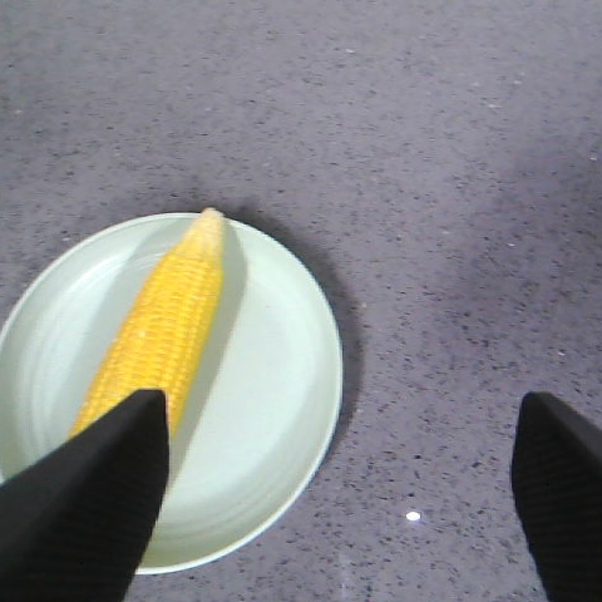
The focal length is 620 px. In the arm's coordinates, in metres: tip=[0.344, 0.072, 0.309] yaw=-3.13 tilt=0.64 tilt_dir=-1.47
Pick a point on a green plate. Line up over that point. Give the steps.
Green plate: at (284, 375)
Where the gripper would land: (366, 446)
Offset right in the picture ≈ -0.048 m
Offset up in the picture ≈ 0.039 m
Picture right, in the arm's axes = (cos(yaw), sin(yaw)) = (cos(-3.13), sin(-3.13)) = (-1.000, -0.012)
Picture up, in the arm's axes = (-sin(yaw), cos(yaw)) = (0.012, -1.000)
Move = offset right * picture right + offset up * picture up = -0.048 * (-1.000, -0.012) + 0.039 * (0.012, -1.000) = (0.048, -0.038) m
Goal = tip + move = (0.344, 0.072) + (0.048, -0.038) = (0.392, 0.034) m
Length of the move = sqrt(0.048^2 + (-0.038)^2) = 0.061 m
Lined up before moving (within 0.02 m)? 0.061 >= 0.02, so no
